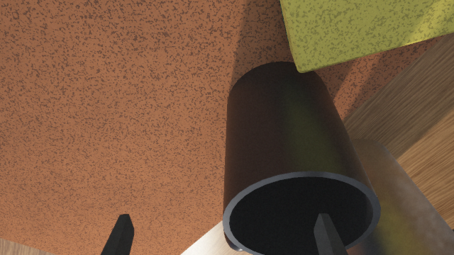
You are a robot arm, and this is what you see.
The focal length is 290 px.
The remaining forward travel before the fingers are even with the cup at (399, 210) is 2.5 centimeters.
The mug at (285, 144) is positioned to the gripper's right.
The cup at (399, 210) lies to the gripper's right.
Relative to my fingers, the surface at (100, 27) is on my left.
